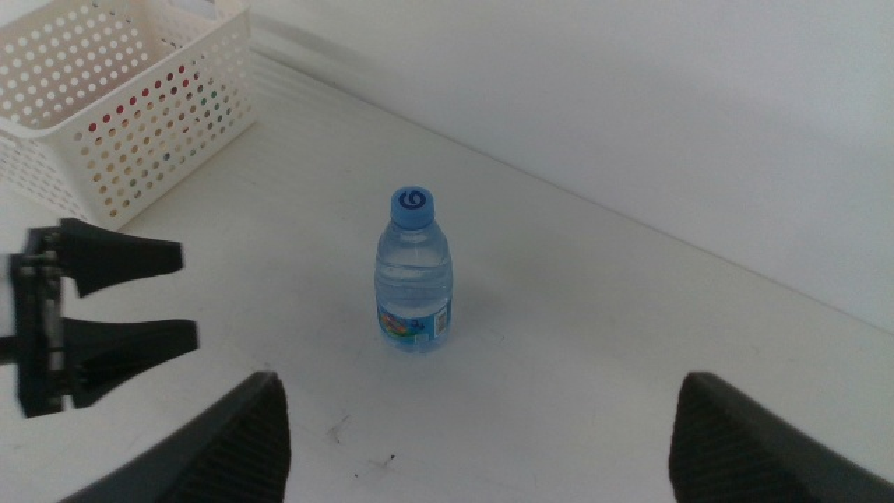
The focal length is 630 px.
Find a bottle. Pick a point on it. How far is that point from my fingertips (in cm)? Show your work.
Where the fingertips would meet: pixel (481, 419), depth ≈ 11.9 cm
Bottle: pixel (414, 266), depth ≈ 47.1 cm
Forward = object depth − fingertip depth = 47.1 − 11.9 = 35.2 cm
Right of the fingertips ≈ -3.1 cm
Down from the fingertips ≈ -2.0 cm
Distance = √(forward² + right² + down²) = √(35.2² + (-3.1)² + (-2.0)²) = 35.4 cm
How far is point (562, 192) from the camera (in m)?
0.72
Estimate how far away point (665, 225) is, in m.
0.68
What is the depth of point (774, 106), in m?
0.52
